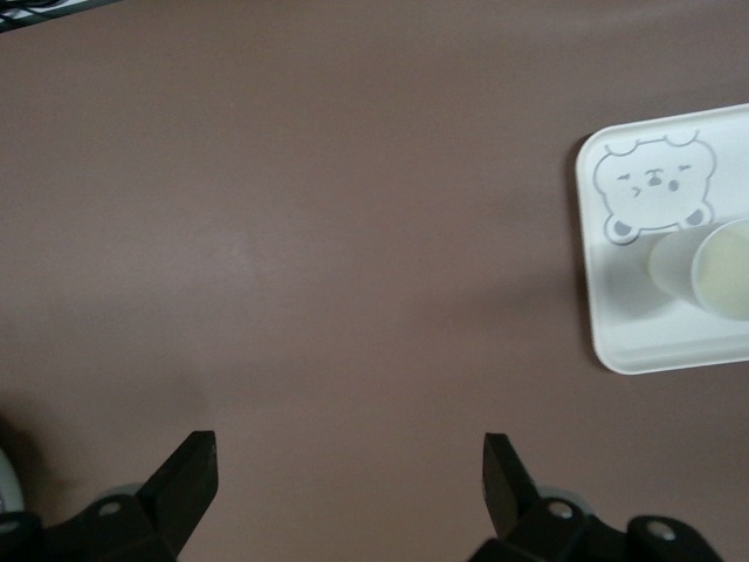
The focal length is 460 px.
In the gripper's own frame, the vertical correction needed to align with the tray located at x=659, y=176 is 0.138 metres up.
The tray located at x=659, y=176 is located 0.381 metres from the end effector's fingertips.
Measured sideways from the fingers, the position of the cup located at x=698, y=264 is 0.246 metres to the right.
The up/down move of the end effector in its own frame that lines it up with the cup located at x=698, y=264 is 0.064 metres up.
